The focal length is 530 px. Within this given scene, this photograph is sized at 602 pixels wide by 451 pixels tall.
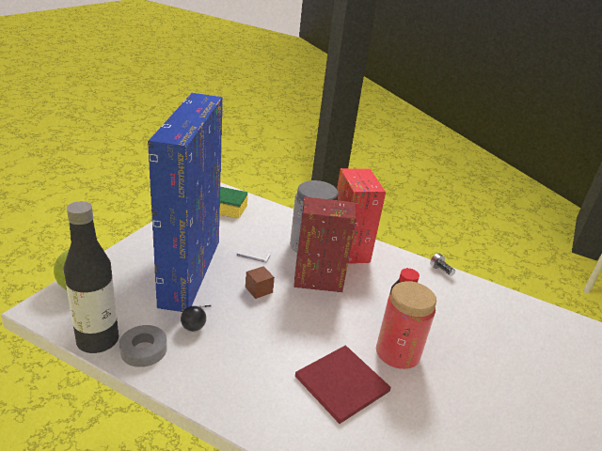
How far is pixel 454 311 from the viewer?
93.9 cm

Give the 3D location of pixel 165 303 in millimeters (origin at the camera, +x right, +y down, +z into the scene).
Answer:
(-220, 126, 860)

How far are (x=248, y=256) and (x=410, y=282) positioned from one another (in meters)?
0.341

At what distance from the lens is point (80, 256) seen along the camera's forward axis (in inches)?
27.39

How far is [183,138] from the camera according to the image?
0.728 metres

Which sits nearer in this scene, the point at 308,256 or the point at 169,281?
the point at 169,281

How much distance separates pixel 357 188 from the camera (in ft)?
3.125

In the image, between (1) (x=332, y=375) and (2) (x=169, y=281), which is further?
(2) (x=169, y=281)

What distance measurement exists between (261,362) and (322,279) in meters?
0.206

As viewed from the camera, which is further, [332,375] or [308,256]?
[308,256]

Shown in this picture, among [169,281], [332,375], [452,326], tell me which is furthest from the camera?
[452,326]

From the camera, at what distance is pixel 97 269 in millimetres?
709

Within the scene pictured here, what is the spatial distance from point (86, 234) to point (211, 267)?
31.7 cm

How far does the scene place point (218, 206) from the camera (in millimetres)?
986

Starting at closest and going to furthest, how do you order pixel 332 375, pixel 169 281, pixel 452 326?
pixel 332 375 → pixel 169 281 → pixel 452 326

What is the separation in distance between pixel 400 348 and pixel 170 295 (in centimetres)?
37.0

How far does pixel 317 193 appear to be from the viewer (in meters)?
0.982

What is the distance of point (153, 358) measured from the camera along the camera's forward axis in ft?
2.507

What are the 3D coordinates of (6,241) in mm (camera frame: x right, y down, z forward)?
(-1192, 67, 2159)

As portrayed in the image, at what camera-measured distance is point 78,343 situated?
0.774 metres

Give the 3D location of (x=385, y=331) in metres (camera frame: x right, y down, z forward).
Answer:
(0.127, 0.160, 0.791)

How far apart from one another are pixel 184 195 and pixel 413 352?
408 mm

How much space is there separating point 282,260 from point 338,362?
27.5 centimetres
